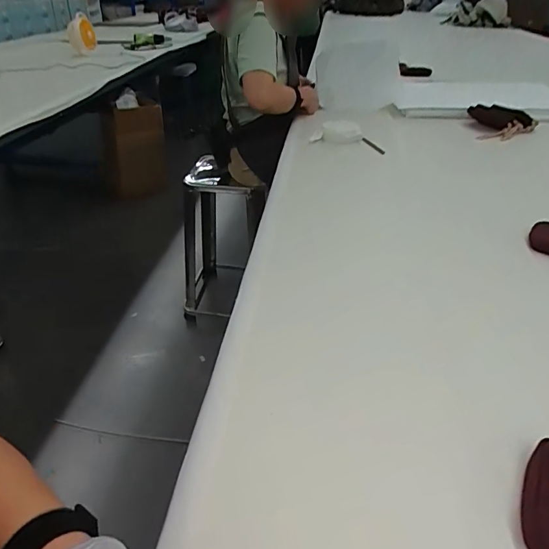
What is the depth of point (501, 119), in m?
1.124
